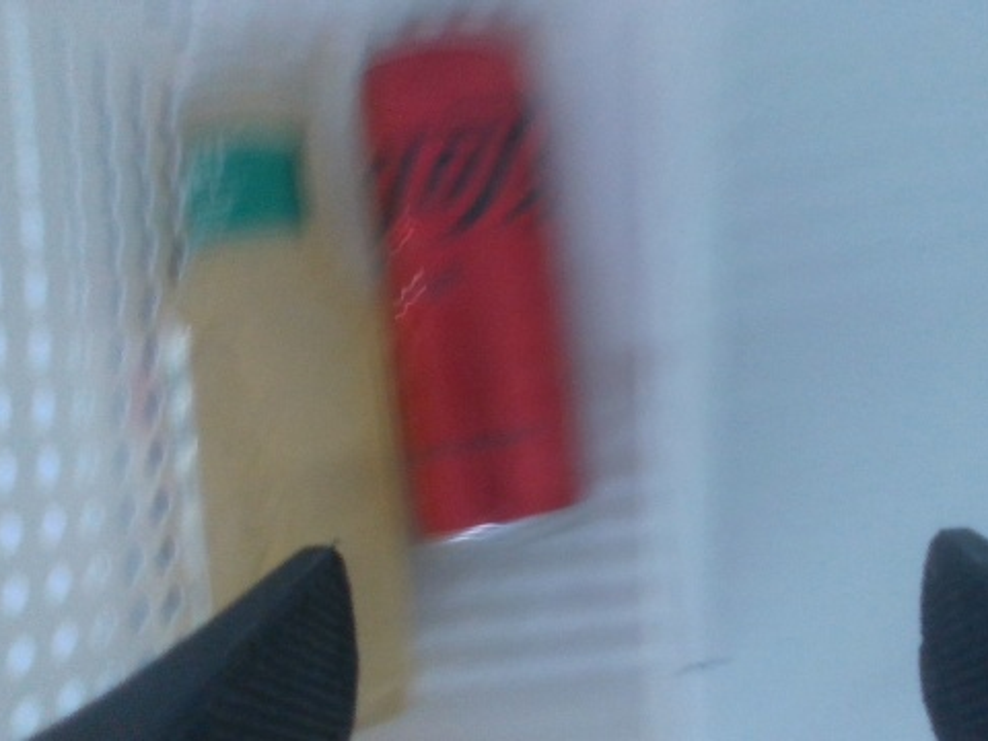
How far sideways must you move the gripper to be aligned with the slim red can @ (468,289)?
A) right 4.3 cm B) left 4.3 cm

B

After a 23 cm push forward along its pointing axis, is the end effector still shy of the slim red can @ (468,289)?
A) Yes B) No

B

